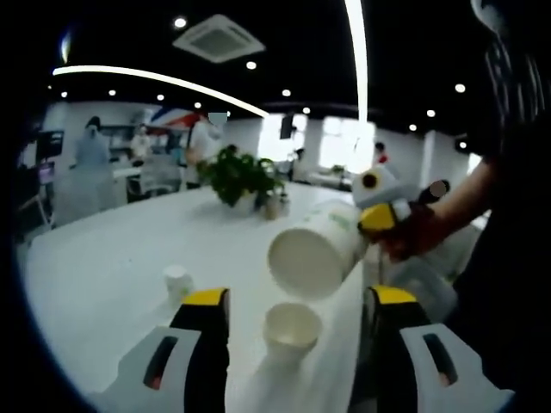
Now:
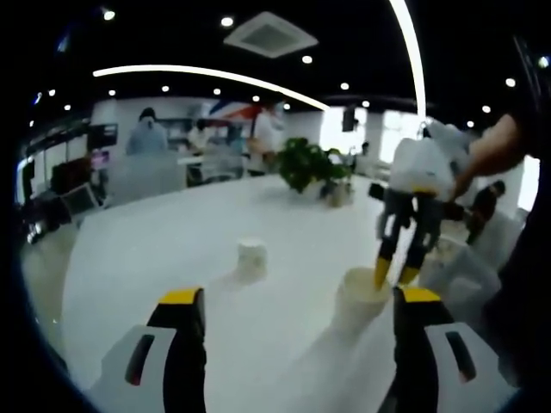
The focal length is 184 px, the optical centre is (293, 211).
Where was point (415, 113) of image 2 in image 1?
[356, 118]
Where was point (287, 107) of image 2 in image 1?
[228, 114]
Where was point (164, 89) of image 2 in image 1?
[110, 92]
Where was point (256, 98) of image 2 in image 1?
[198, 105]
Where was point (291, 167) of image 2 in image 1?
[222, 180]
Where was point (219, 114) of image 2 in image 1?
[161, 121]
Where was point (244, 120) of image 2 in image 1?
[183, 127]
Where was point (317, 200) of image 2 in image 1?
[251, 213]
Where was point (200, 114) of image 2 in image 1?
[142, 121]
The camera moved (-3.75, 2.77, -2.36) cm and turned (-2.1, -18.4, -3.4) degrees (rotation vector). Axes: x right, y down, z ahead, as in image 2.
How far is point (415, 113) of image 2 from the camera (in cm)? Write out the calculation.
Match in image 1: (356, 118)
Lens distortion: too large to triangulate
Depth ~ 364.7 cm
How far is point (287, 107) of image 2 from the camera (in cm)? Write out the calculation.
Match in image 1: (228, 114)
Lens distortion: too large to triangulate
Depth ~ 568.1 cm
